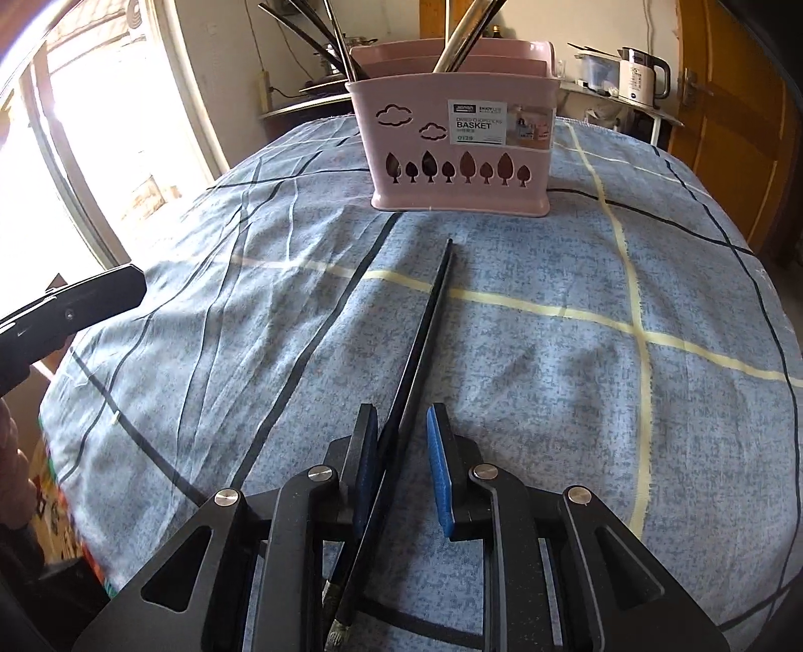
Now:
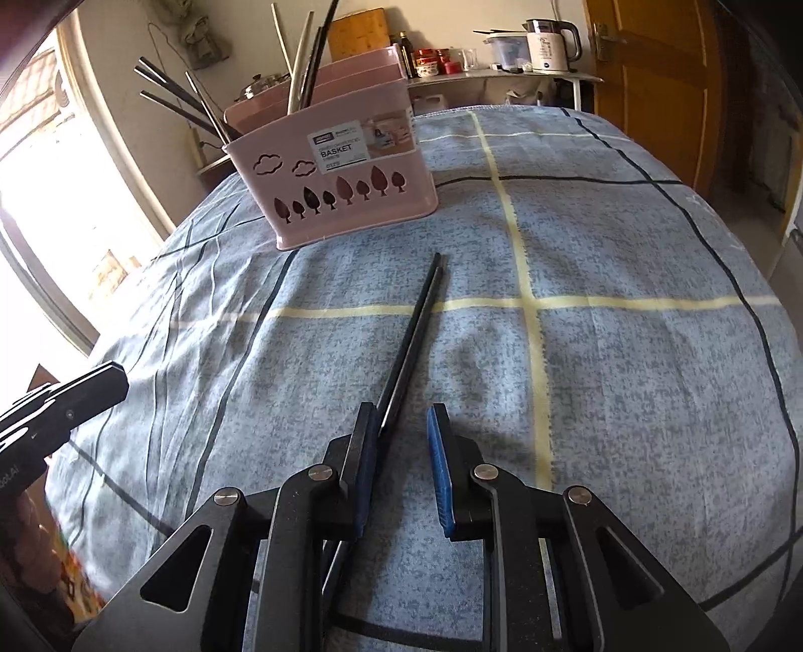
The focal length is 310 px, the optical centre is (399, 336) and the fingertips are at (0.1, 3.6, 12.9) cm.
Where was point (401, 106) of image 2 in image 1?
[549, 104]
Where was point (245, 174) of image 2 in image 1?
[364, 118]
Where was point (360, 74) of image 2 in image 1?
[512, 59]
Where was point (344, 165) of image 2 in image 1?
[476, 142]
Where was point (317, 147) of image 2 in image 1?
[455, 115]
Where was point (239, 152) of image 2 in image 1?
[365, 94]
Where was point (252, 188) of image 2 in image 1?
[369, 135]
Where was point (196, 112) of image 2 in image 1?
[324, 40]
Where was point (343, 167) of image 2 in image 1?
[474, 143]
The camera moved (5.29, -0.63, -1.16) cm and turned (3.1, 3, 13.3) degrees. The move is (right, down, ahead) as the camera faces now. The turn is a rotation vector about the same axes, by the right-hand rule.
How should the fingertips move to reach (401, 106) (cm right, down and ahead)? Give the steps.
Same point in image 1: (549, 104)
Lens distortion: too large to triangulate
Estimated depth ~ 16.4 cm
Right of the camera ~ 0.1 cm
Down from the camera ~ -15.4 cm
From the fingertips = (right, down, depth) - fingertips = (0.1, -15.4, 16.4) - (0.1, 3.6, 12.9) = (0.0, -19.0, 3.5) cm
Is that point where the fingertips would close? no
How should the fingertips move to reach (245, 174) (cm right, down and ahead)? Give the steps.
Same point in image 1: (364, 118)
Lens distortion: too large to triangulate
Estimated depth ~ 19.7 cm
Right of the camera ~ -12.2 cm
Down from the camera ~ -12.8 cm
From the fingertips = (right, down, depth) - fingertips = (-12.2, -12.8, 19.7) - (0.1, 3.6, 12.9) = (-12.3, -16.4, 6.8) cm
Is that point where the fingertips would close? no
